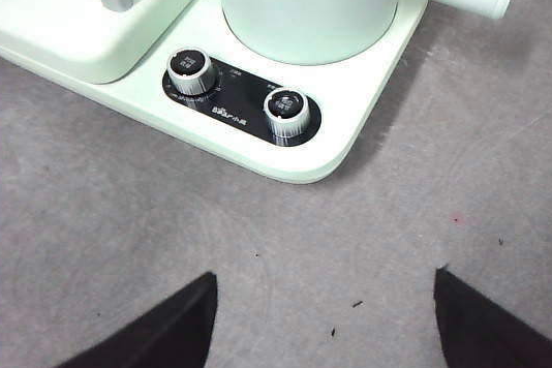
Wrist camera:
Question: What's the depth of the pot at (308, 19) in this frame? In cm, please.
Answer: 34

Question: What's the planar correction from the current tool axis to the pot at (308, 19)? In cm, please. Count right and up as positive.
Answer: [-1, +5]

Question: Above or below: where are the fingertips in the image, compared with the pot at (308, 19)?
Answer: below

